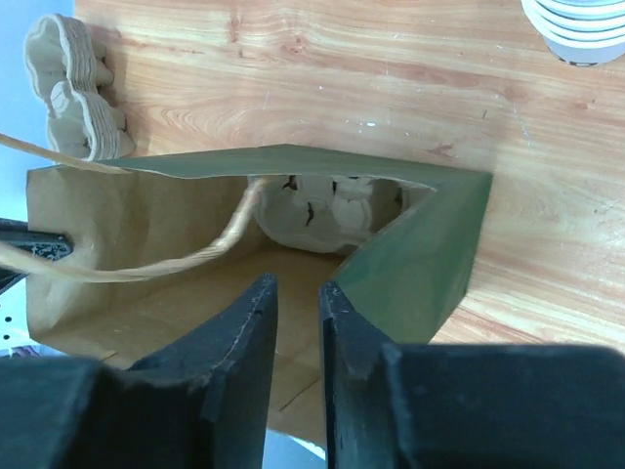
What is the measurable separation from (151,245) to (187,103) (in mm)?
307

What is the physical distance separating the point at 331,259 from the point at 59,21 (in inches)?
18.37

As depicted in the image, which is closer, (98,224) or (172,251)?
(98,224)

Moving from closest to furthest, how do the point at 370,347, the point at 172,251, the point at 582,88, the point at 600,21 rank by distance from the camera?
the point at 370,347, the point at 600,21, the point at 172,251, the point at 582,88

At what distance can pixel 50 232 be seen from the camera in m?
0.242

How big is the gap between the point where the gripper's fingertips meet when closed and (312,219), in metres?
0.255

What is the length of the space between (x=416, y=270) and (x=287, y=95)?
0.295 metres

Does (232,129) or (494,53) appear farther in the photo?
(232,129)

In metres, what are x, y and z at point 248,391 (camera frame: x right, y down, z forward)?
(-0.012, 0.031, 0.082)

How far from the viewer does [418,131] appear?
393mm

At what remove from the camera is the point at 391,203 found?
383mm

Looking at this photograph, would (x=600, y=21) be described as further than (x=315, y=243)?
No

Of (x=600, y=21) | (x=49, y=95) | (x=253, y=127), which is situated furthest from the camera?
(x=49, y=95)

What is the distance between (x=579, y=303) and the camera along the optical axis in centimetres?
34.2

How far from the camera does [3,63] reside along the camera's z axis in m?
0.637

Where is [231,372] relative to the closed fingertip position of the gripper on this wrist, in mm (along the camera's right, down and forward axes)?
(-7, 5, -82)

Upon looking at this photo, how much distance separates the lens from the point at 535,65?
0.339 m

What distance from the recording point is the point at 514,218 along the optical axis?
360mm

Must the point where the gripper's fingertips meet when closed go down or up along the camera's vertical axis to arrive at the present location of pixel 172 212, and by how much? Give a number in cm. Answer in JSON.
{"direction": "up", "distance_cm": 3.3}

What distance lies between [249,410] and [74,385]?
0.057 meters

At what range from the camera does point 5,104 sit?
656 millimetres

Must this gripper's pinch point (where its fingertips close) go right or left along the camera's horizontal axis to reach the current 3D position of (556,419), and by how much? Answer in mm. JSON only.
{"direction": "right", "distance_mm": 24}

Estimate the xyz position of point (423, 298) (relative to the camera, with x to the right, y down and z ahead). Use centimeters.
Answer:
(6.8, 3.9, 25.5)

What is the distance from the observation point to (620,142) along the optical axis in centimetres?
31.6

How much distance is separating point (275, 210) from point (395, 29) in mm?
205

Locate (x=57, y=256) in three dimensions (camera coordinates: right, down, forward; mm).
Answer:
(-149, 13, 243)

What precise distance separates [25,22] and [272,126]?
48.1 centimetres
